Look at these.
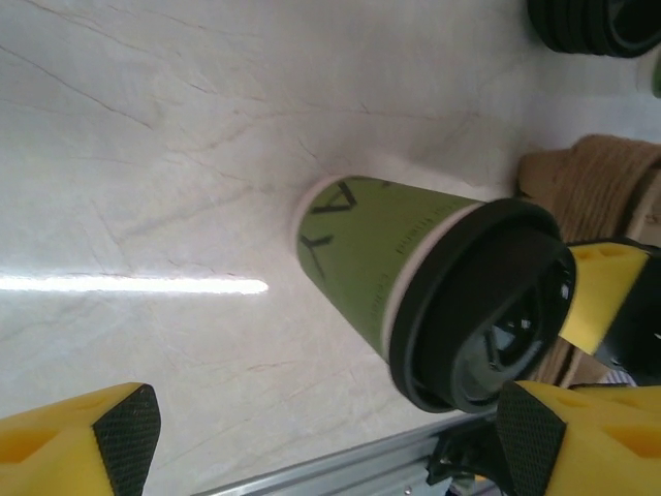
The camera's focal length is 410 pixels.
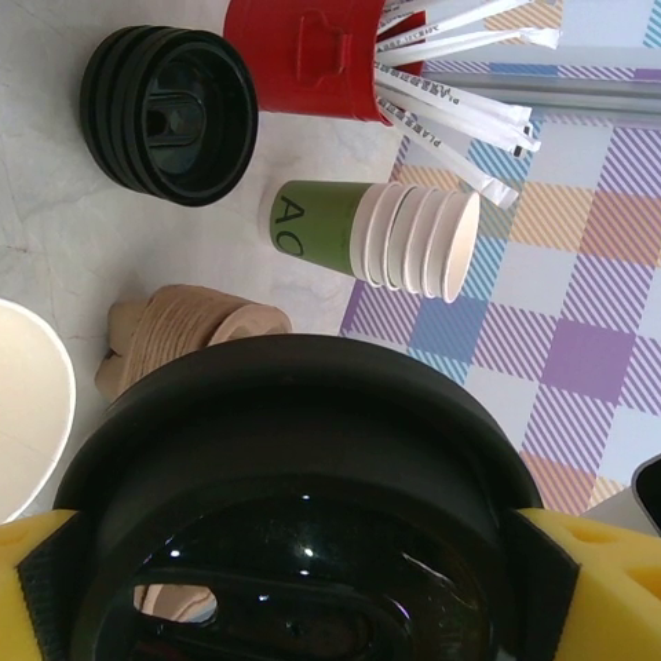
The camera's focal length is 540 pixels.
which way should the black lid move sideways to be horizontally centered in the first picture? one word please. left
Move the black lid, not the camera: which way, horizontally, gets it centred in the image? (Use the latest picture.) right
